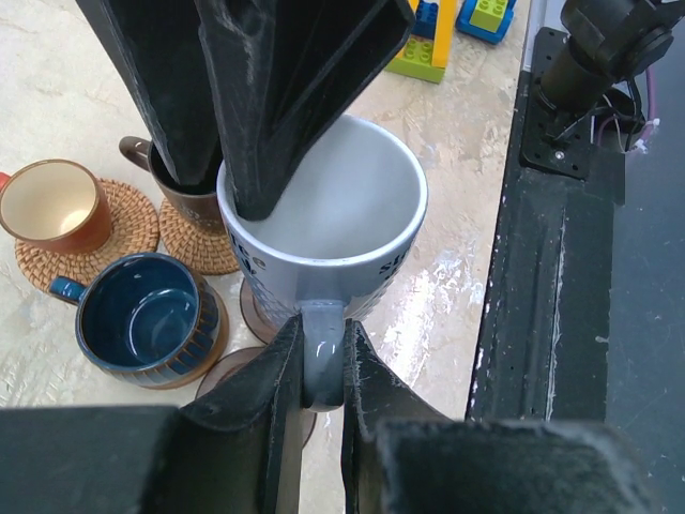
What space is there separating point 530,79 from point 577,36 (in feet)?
0.336

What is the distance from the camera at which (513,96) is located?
1.497ft

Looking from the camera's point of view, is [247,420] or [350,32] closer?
[247,420]

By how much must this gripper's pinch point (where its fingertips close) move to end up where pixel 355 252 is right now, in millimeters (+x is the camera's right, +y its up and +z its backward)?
(11, 28, -35)

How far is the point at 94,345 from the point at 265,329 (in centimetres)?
11.7

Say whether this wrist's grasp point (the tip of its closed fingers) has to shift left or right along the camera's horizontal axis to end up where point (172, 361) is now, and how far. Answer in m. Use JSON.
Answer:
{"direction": "left", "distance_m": 0.101}

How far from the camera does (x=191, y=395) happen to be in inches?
12.17

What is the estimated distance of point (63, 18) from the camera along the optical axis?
41.5cm

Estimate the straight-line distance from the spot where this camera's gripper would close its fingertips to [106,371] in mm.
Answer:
176

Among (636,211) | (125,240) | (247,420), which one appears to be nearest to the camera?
(247,420)

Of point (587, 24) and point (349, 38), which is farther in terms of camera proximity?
point (587, 24)

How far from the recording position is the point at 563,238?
0.392 meters

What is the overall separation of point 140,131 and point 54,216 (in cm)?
12.4

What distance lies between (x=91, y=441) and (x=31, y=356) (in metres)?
0.351

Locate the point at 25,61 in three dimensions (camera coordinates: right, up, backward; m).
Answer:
(-0.308, 0.189, -0.392)

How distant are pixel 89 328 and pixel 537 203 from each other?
0.389m

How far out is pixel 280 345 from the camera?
0.372 feet

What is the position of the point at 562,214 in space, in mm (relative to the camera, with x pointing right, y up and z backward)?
(207, 44, -402)

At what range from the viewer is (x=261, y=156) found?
11.6 centimetres

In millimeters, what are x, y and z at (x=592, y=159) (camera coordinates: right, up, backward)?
(254, 106, -432)

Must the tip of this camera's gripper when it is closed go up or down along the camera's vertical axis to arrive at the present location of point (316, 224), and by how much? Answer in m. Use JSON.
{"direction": "up", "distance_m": 0.040}

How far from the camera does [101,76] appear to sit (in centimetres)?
39.7

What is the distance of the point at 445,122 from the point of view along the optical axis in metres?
0.431

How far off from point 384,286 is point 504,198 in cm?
30.5

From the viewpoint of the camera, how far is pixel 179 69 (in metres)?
0.121

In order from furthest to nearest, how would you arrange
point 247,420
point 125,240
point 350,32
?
point 125,240 > point 350,32 > point 247,420

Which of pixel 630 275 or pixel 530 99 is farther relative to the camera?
pixel 530 99
